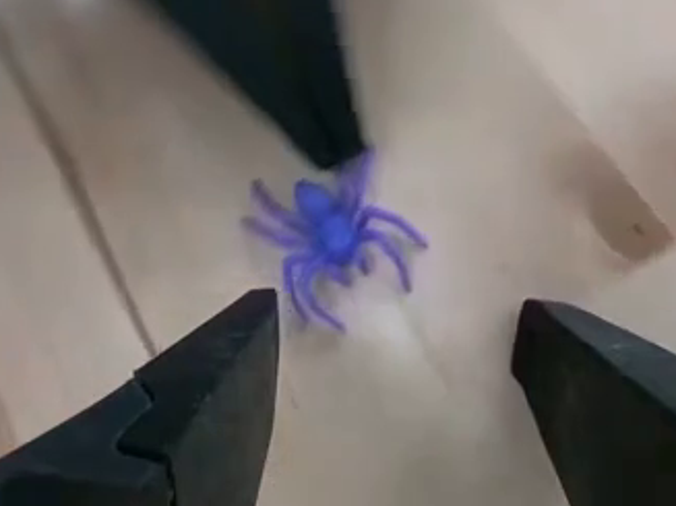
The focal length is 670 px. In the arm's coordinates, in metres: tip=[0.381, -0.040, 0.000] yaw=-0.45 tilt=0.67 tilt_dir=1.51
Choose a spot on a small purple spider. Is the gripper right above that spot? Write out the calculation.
Small purple spider: at (327, 234)
Going straight down, the gripper lands at: (420, 329)
Offset right in the picture ≈ -0.016 m
Offset up in the picture ≈ 0.017 m
Picture right, in the arm's axes = (cos(yaw), sin(yaw)) = (cos(-0.45), sin(-0.45)) = (0.900, -0.435)
Picture up, in the arm's axes = (-sin(yaw), cos(yaw)) = (0.435, 0.900)
Move = offset right · picture right + offset up · picture up = -0.016 · (0.900, -0.435) + 0.017 · (0.435, 0.900) = (-0.007, 0.022) m
Goal = tip + move = (0.381, -0.040) + (-0.007, 0.022) = (0.374, -0.018) m
Distance to move = √((-0.007)² + 0.022²) = 0.023 m
Lined up (within 0.02 m)? 0.023 ≥ 0.02, so no
